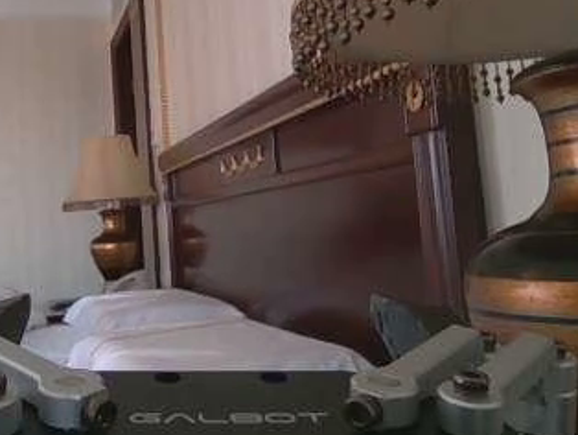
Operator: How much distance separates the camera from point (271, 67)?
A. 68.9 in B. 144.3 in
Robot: A
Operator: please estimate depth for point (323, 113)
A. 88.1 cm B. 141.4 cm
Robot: B
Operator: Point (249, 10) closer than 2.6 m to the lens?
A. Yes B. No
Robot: A
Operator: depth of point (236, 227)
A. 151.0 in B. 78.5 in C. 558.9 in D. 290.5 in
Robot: B
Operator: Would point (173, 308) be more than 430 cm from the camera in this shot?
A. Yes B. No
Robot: B
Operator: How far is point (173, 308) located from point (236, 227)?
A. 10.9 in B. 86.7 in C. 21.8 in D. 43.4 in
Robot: A
